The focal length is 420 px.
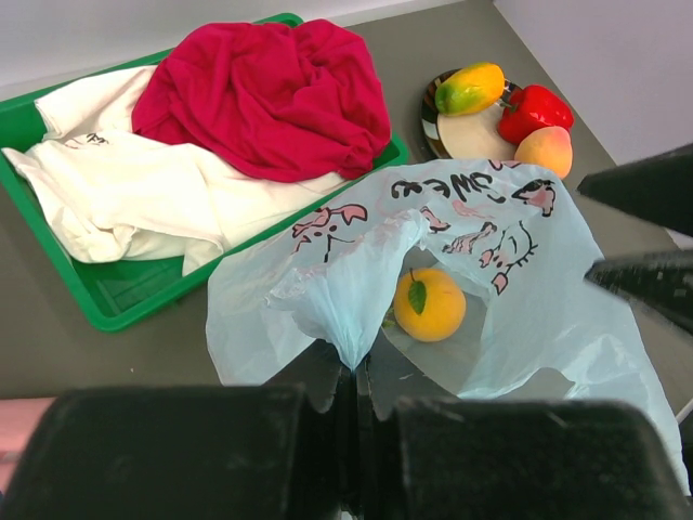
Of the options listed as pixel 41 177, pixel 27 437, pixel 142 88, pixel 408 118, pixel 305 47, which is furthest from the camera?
pixel 408 118

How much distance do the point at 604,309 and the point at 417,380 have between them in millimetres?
270

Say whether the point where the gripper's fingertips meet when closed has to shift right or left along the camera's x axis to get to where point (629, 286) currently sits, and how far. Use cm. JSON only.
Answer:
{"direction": "right", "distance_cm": 12.3}

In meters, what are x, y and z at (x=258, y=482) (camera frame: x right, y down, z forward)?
(-0.007, 0.016, 0.030)

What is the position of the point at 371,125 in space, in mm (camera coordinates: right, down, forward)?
(23, -156, 487)

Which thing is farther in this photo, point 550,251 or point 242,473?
point 550,251

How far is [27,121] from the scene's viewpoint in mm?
400

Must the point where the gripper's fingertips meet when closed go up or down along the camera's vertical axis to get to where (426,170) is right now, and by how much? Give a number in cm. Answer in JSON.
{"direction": "up", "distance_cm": 9.1}

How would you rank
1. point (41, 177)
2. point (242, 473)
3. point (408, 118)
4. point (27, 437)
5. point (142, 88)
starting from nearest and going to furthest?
1. point (242, 473)
2. point (27, 437)
3. point (41, 177)
4. point (142, 88)
5. point (408, 118)

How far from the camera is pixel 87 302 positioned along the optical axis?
1.155ft

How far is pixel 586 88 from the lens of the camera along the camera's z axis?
2.292 ft

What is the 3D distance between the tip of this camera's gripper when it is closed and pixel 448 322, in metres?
0.259

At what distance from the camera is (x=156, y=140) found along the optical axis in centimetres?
44.7

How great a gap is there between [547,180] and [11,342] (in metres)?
0.496

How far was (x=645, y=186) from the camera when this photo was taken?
9.39 inches

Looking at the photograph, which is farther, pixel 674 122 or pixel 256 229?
pixel 674 122

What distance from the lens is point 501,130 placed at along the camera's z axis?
61.3 cm

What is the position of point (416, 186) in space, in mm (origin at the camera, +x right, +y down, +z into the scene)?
(49, -56, 320)

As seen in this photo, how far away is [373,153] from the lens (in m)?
0.488

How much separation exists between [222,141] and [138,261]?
5.97 inches

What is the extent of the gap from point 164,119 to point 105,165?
0.255ft

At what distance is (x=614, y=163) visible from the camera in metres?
0.695

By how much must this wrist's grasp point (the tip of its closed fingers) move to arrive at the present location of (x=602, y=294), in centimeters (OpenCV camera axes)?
(17.9, 0.5, 15.3)

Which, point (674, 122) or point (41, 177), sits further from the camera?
point (674, 122)

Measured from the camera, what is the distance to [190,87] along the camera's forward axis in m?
0.440

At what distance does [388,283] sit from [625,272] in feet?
0.421

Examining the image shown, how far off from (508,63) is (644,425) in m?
0.789
